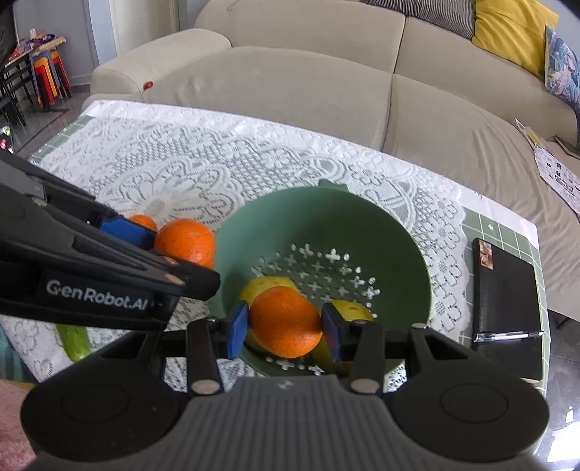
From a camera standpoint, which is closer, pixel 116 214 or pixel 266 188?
pixel 116 214

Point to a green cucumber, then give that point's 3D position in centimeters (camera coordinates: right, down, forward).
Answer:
(74, 341), at (-22.0, 10.1, 20.7)

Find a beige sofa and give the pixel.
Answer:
(308,80)

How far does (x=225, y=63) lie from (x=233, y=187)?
25.46 inches

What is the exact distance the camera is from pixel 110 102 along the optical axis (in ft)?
1.99

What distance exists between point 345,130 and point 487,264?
0.39 meters

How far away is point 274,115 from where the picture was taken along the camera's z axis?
552mm

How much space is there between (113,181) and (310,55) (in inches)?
34.10

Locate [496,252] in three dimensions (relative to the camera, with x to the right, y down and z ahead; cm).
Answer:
(33.0, 1.3, 33.3)

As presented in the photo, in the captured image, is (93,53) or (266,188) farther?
(93,53)

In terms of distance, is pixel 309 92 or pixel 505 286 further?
pixel 309 92

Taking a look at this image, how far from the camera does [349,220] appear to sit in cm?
29.2

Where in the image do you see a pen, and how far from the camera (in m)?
[509, 336], 0.246 m

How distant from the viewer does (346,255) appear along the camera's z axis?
0.32 metres

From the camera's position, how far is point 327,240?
318mm

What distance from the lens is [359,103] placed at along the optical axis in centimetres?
62.2

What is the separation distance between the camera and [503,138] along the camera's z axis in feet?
1.92

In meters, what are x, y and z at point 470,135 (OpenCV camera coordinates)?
(0.497, -0.293, 0.564)

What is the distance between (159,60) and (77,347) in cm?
99.0

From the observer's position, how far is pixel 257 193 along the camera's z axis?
0.39m
